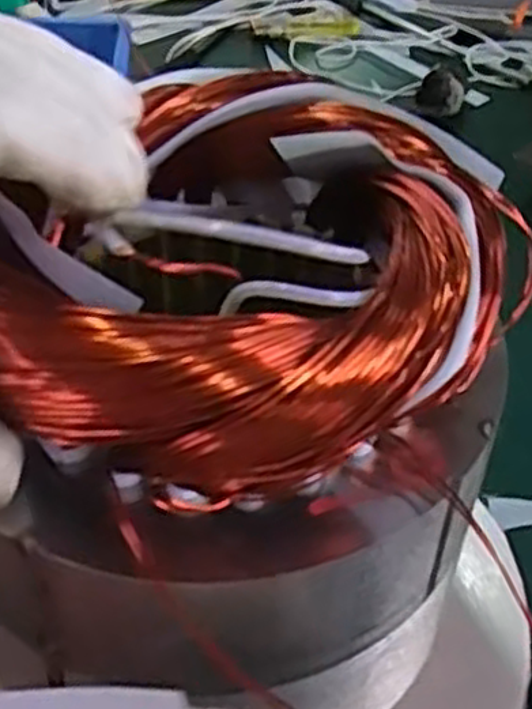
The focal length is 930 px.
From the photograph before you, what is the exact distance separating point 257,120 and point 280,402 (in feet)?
0.375

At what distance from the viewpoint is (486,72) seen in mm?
678

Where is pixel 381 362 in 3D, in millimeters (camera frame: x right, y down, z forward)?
(25, 2, 197)

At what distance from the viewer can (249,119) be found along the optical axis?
0.269 meters

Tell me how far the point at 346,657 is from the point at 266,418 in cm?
8.6

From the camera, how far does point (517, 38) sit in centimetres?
71.1

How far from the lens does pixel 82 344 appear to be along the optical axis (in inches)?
7.46

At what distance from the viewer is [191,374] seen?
0.186 metres

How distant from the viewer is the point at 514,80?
2.211ft

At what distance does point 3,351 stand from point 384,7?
62.2 centimetres

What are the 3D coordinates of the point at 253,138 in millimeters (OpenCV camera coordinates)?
(-4, -65, 274)

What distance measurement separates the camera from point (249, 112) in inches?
10.46

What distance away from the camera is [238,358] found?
18.8 centimetres

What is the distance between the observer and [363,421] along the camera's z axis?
0.197m

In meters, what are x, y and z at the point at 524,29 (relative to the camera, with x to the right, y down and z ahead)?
(0.213, -0.268, 0.732)

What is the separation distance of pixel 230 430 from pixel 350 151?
0.347ft
